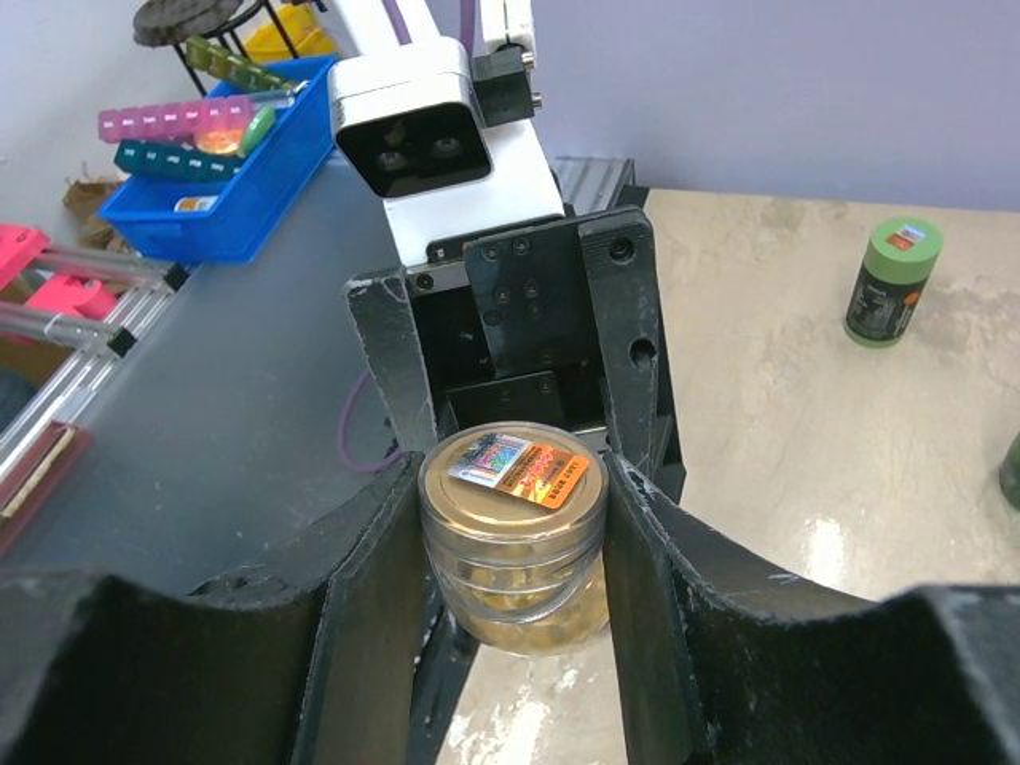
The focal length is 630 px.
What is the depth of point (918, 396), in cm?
51.4
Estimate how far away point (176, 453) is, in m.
0.639
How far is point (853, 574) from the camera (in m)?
0.448
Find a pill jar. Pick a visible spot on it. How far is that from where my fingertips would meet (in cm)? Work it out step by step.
Where the fingertips would meet: at (516, 467), depth ≈ 14.9 cm
Pill jar: at (512, 490), depth ≈ 12.3 cm
Ahead = object depth − fingertip depth = 12.3 − 14.9 = -2.6 cm
Right of the fingertips ≈ -0.1 cm
Down from the fingertips ≈ 0.1 cm
Distance = √(ahead² + right² + down²) = √((-2.6)² + (-0.1)² + 0.1²) = 2.6 cm
